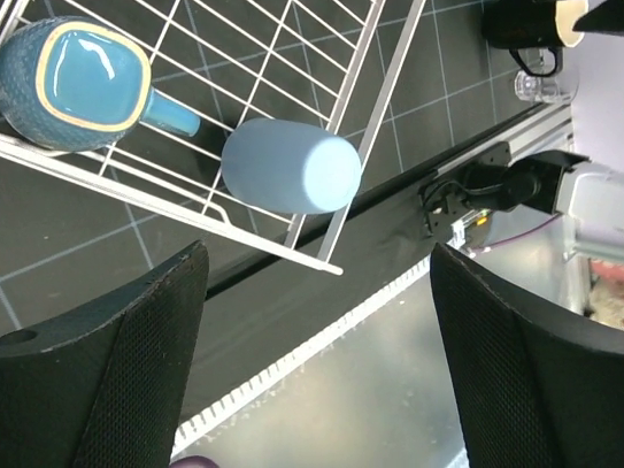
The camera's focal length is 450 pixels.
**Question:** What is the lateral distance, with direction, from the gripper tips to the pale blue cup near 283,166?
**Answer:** That's 2.7 cm to the left.

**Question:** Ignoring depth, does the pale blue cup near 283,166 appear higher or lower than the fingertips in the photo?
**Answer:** The pale blue cup near 283,166 is higher in the photo.

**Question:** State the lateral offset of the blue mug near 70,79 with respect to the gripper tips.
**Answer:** Estimate: 11.7 cm to the left.

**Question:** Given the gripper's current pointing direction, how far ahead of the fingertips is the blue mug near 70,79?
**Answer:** Still 9.6 cm.

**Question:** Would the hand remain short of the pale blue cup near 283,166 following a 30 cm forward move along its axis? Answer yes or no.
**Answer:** No

